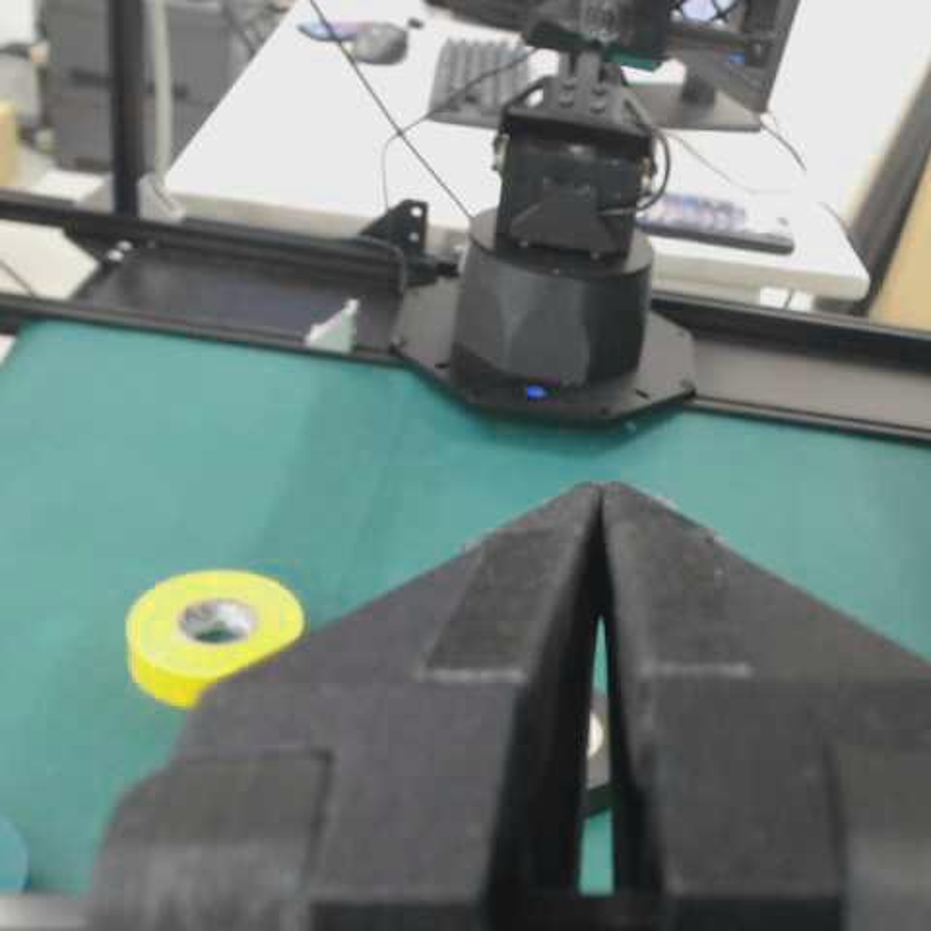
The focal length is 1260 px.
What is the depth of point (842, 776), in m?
0.079
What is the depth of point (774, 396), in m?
0.846
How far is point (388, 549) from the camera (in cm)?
64.1
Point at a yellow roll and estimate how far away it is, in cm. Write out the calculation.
Position in the image: (204, 625)
Opposite edges: (131, 672), (276, 582)
Apparent size = √((276 - 131)² + (672 - 582)²) = 171 px
Physical size ≈ 7.5 cm
Depth = focal length × physical size / apparent size = 1260 × 7.5 / 171 = 55.3 cm
